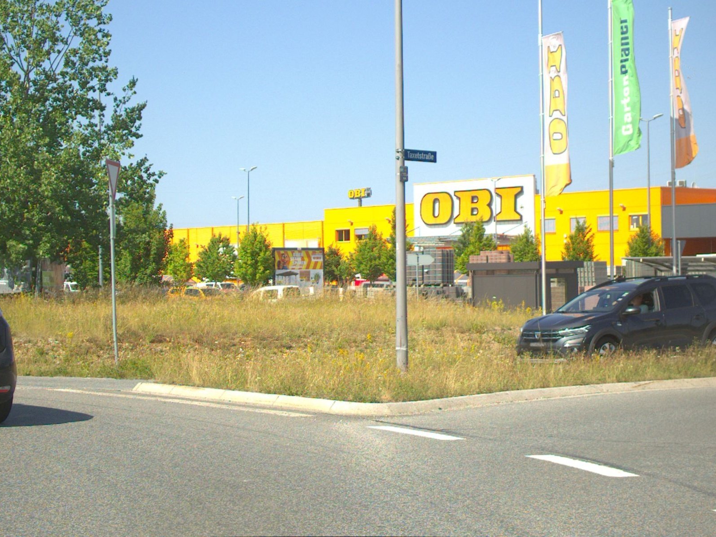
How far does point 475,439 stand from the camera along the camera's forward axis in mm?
13678

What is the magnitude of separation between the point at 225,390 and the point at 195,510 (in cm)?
944

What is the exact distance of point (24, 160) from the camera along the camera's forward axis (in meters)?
40.3

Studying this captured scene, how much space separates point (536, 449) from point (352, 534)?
4500 mm

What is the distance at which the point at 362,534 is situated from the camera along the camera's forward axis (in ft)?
28.3

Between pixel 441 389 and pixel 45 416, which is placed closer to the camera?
pixel 45 416

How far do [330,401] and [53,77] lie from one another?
28.5 metres

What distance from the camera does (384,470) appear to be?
11.2 m

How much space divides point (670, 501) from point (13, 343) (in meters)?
6.70

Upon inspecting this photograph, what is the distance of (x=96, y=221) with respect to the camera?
1705 inches

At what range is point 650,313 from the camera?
1058 inches

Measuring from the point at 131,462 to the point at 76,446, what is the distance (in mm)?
1354

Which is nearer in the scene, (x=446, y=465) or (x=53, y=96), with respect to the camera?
(x=446, y=465)

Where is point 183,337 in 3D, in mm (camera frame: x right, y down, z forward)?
(-3417, 1349, 29985)

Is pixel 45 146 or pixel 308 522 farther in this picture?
pixel 45 146

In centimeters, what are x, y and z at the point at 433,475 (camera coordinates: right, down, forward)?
(54, 147, 1095)

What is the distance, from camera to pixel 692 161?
45.8m

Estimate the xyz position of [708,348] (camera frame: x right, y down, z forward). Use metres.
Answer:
(5.71, 1.29, 25.11)

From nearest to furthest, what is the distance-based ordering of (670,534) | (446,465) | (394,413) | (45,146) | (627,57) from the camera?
(670,534) < (446,465) < (394,413) < (45,146) < (627,57)

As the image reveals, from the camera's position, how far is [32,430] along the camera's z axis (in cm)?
1403

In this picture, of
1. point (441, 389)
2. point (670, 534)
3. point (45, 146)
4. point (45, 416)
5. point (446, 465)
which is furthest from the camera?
point (45, 146)

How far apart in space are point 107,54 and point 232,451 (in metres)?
30.5

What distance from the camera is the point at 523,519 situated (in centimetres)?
906
